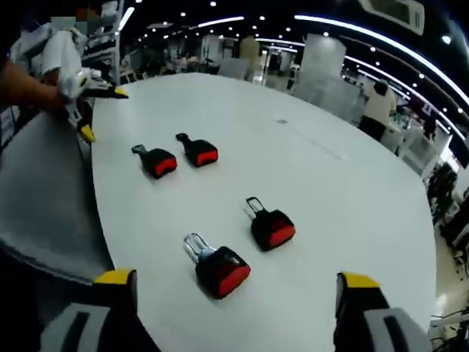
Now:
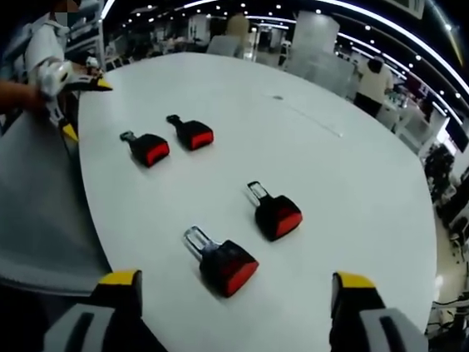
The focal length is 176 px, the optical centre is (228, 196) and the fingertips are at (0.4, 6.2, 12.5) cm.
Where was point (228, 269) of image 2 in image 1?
[221, 272]
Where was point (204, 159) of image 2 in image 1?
[209, 175]
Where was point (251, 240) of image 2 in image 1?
[246, 249]
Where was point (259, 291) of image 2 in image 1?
[252, 296]
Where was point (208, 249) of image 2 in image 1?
[204, 253]
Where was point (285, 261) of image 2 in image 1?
[279, 270]
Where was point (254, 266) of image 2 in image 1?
[247, 271]
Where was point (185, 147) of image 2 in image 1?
[191, 164]
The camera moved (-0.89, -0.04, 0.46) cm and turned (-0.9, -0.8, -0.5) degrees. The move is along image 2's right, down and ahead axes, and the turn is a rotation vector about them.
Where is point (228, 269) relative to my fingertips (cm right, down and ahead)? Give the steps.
In image 1: (221, 272)
Lens distortion: small
Without the rotation = (221, 272) rotated by (0.9, 0.8, 0.5) degrees = (223, 269)
Shift in x = 223 - 228 = -5 px, too small to triangulate
Depth ~ 16.1 cm
Right of the camera ~ 0.0 cm
Down from the camera ~ 7.1 cm
Offset = (right, down, depth) - fingertips = (0.0, 7.1, 16.1) - (0.4, 6.2, 12.5) = (-0.4, 0.9, 3.6) cm
Would the fingertips close on that exact spot? no
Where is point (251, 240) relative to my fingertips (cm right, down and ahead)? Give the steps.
In image 1: (246, 249)
Lens distortion: small
Without the rotation = (246, 249) rotated by (0.9, 0.8, 0.5) degrees = (248, 246)
Shift in y = 246 - 240 = 6 px, too small to triangulate
Depth ~ 21.0 cm
Right of the camera ~ 2.8 cm
Down from the camera ~ 5.4 cm
Offset = (right, down, depth) - fingertips = (2.8, 5.4, 21.0) - (0.4, 6.2, 12.5) = (2.4, -0.8, 8.5) cm
Would the fingertips close on that exact spot? no
